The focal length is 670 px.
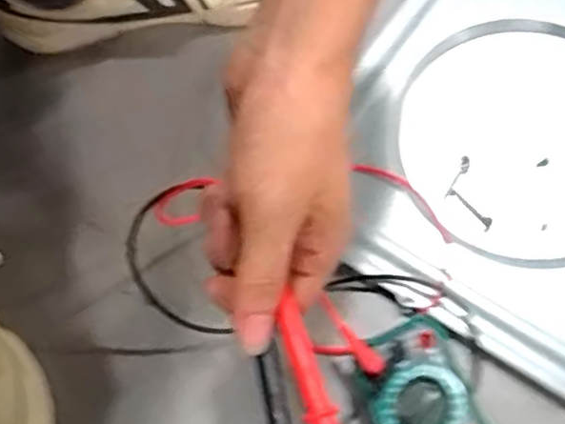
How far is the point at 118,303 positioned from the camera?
1.680 ft

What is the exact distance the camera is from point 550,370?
41.8 centimetres

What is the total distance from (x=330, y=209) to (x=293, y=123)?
4.0cm

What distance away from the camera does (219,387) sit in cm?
47.1

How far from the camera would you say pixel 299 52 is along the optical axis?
0.261m

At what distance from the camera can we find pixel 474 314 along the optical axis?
43.6 centimetres

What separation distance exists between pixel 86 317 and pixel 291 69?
309 millimetres

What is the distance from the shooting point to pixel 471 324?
43.7 cm

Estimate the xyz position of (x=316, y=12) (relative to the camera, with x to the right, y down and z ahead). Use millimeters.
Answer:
(14, -79, 261)

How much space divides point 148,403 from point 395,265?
0.185 m

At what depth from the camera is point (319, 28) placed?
26.2cm

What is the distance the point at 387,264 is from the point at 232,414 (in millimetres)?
140

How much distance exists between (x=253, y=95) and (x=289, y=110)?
1.6 cm

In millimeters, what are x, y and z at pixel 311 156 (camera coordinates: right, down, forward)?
(12, -22, 266)

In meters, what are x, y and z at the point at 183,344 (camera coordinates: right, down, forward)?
(-0.063, 0.088, 0.482)

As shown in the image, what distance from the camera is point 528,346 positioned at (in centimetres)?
42.4

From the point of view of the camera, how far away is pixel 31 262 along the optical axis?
20.63 inches

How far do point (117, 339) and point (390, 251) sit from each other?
19.7 cm
